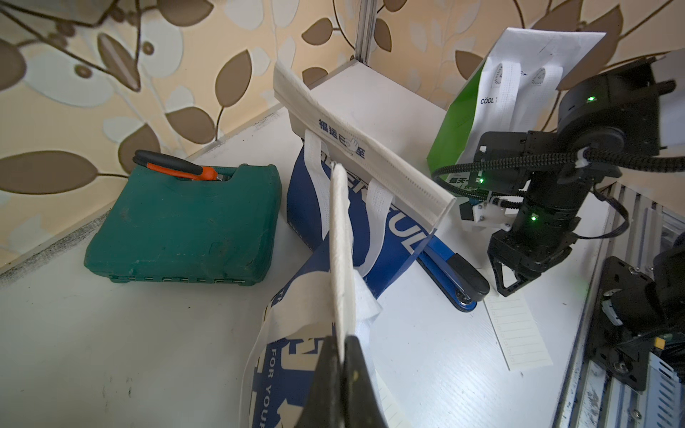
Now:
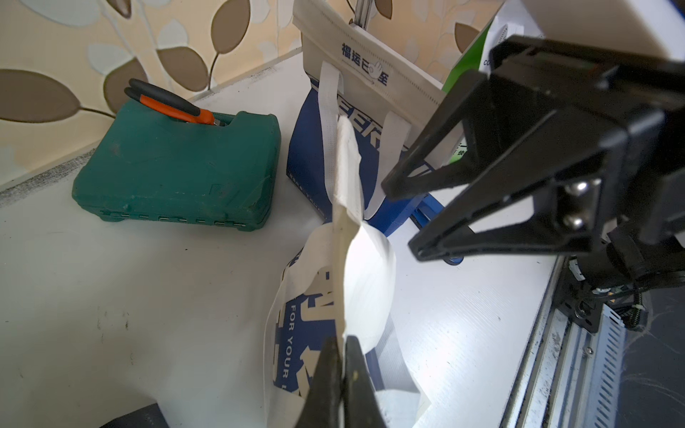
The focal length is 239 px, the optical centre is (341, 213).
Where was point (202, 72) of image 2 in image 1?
[209, 126]
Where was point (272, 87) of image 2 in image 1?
[275, 133]
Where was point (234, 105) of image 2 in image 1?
[238, 155]
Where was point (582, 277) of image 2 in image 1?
[619, 322]
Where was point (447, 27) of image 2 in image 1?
[448, 55]
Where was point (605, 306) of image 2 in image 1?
[652, 355]
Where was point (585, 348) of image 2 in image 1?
[632, 410]
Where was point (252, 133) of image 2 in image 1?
[252, 186]
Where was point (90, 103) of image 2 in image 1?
[106, 169]
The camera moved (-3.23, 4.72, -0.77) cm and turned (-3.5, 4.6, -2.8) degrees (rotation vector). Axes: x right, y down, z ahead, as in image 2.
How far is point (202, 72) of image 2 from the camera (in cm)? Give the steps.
Same point in image 1: (209, 126)
Lens distortion: small, but non-square pixels can throw off triangulation
Depth by eye: about 48.1 cm
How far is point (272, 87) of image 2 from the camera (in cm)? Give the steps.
Same point in image 1: (275, 133)
Lens distortion: small, but non-square pixels can throw off triangulation
Depth by eye: about 52.1 cm
